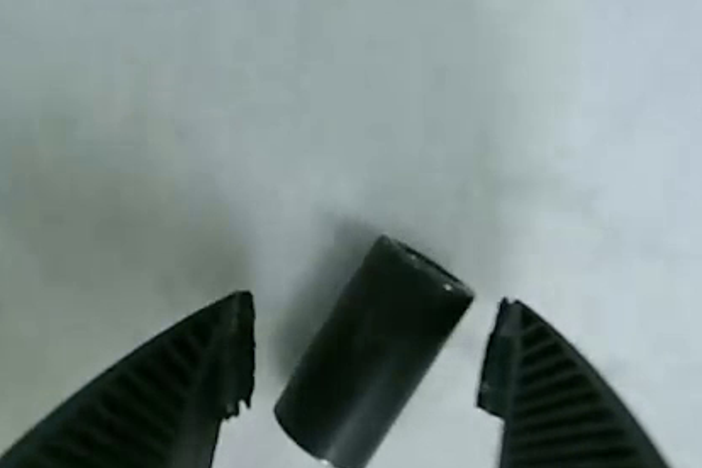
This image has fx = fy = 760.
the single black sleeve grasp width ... 1.8 centimeters
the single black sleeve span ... 3.6 centimeters
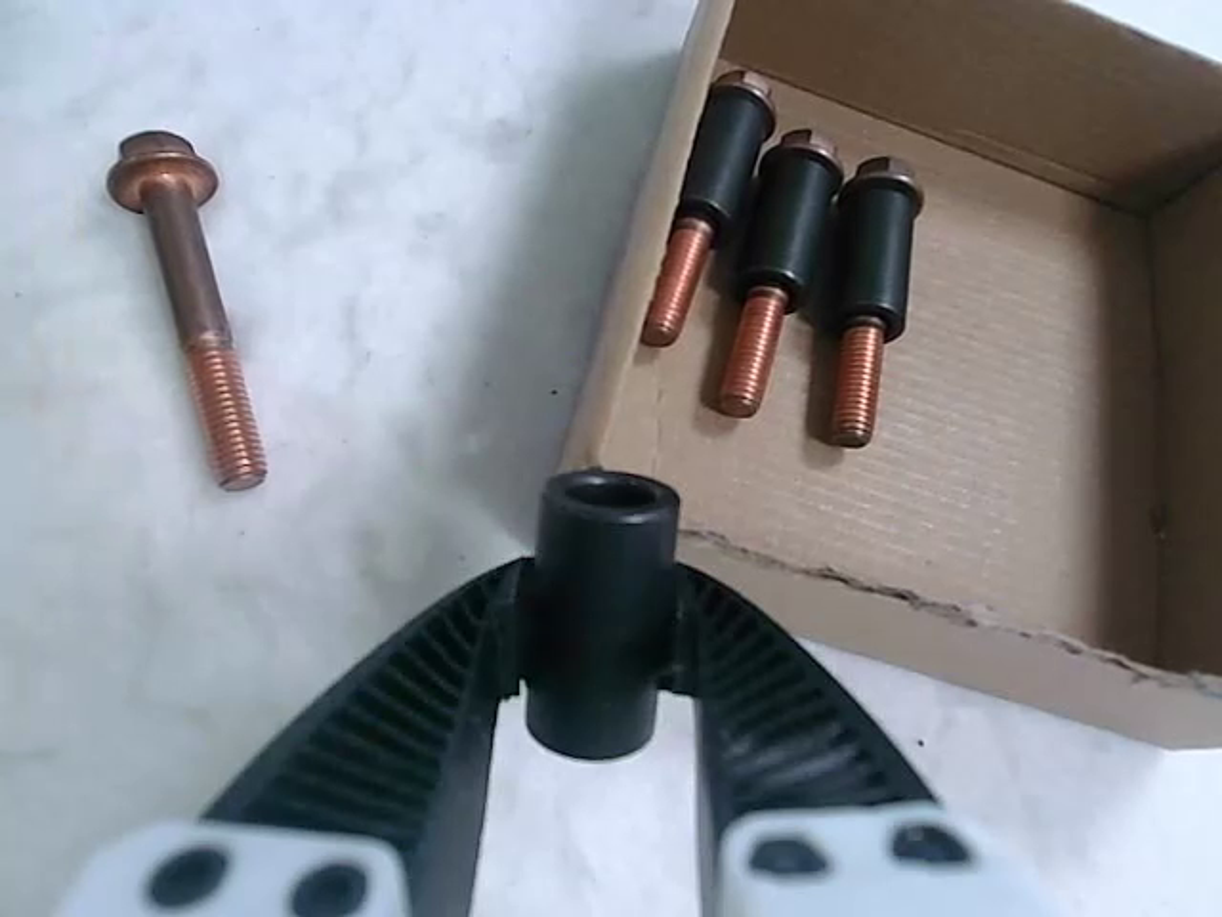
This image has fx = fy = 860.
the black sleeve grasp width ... 2.1 centimeters
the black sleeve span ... 4.2 centimeters
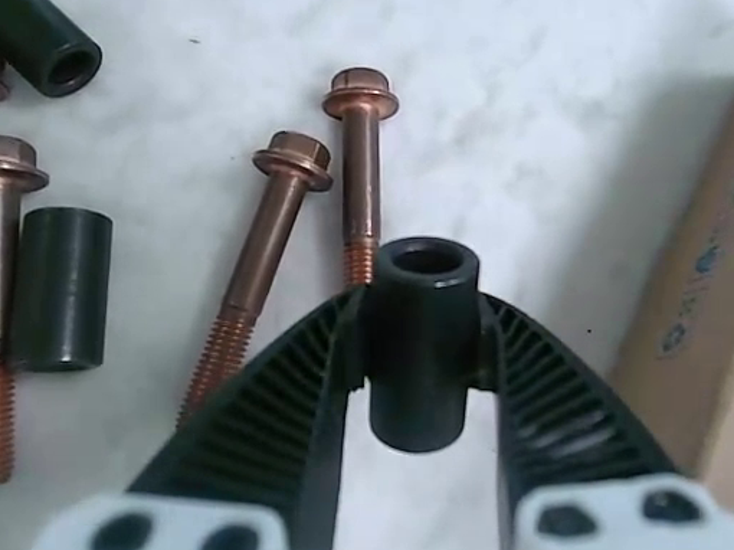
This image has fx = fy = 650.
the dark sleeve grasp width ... 2.3 centimeters
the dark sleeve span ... 4.3 centimeters
